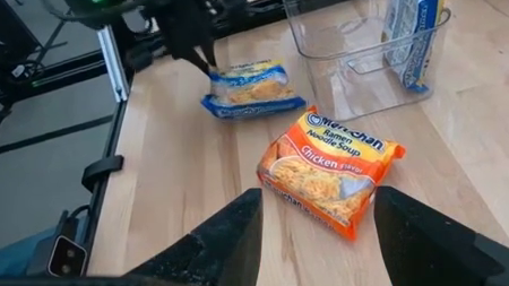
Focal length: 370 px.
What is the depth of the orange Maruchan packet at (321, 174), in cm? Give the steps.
Actual span ≈ 10.1 cm
Edges: (302, 208), (348, 129)
Apparent span = √((348 - 302)² + (208 - 129)²) = 91 px
Distance = focal length · actual span / apparent span = 370 · 10.1 / 91 = 41.1 cm
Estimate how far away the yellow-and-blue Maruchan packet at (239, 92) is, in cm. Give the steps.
Actual span ≈ 12.1 cm
Edges: (201, 100), (287, 83)
Apparent span = √((287 - 201)² + (100 - 83)²) = 88 px
Distance = focal length · actual span / apparent span = 370 · 12.1 / 88 = 50.9 cm
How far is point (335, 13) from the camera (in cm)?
63.4
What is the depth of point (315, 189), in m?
0.37
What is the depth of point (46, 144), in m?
2.17
